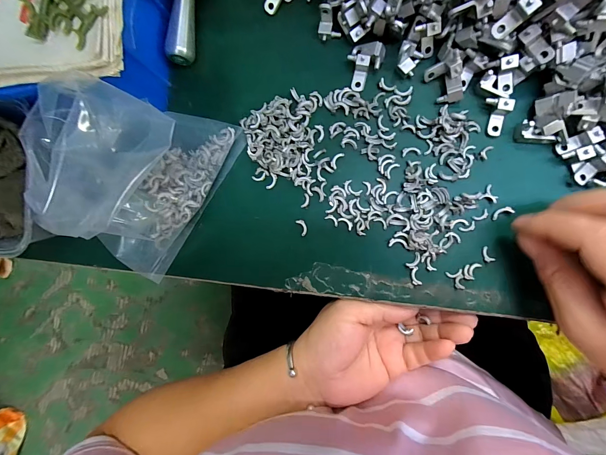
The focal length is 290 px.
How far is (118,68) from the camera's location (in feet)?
0.497

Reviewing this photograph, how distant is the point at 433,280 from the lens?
0.687ft

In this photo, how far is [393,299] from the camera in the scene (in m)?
0.215

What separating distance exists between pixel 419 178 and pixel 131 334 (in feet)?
4.524

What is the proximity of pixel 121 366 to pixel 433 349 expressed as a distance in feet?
4.818

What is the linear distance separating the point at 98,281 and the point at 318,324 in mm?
1195

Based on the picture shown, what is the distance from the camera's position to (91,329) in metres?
1.215

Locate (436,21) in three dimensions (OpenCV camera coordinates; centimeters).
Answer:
(8.8, -13.5, 18.8)

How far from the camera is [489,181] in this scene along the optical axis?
204 millimetres

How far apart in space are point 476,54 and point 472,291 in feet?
0.536

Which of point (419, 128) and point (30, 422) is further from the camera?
point (30, 422)

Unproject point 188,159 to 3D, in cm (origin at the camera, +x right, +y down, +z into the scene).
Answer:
(-9.0, -5.4, 22.7)

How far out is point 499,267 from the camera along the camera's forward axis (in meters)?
0.203

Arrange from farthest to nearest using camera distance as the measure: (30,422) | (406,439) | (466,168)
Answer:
(30,422), (466,168), (406,439)

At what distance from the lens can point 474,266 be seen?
0.204 m

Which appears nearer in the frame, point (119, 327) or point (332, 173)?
point (332, 173)

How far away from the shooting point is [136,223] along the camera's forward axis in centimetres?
21.4

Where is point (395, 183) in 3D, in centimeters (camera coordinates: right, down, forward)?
(6.9, -3.3, 21.3)

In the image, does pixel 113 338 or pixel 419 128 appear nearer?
pixel 419 128

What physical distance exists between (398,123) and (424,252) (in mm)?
97

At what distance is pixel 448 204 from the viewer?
0.207 m

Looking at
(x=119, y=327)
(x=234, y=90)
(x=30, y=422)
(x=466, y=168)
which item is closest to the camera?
(x=466, y=168)

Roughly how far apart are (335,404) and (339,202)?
15.6cm
